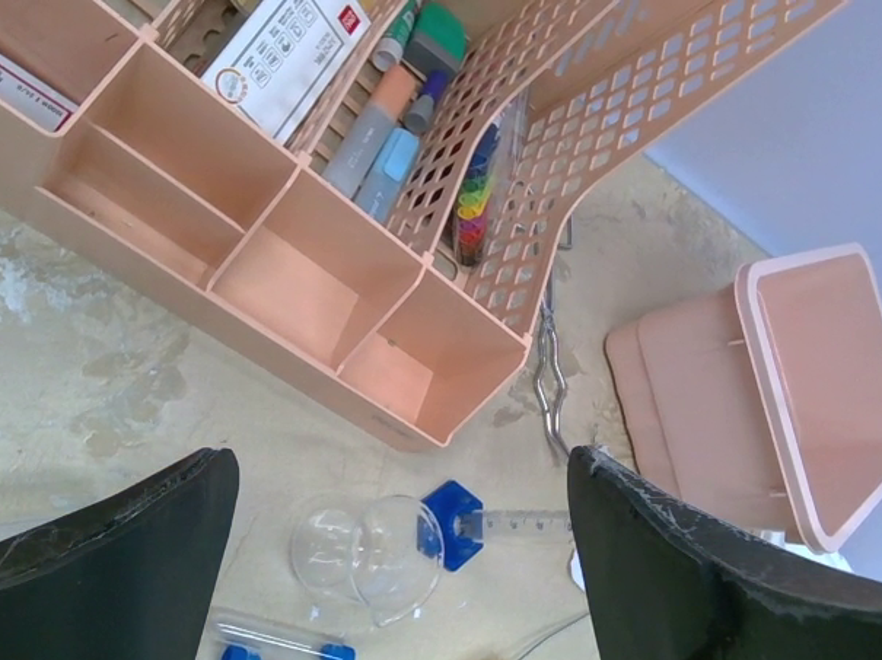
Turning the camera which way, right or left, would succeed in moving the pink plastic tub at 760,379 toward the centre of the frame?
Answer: right
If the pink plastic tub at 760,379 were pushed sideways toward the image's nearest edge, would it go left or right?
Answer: right
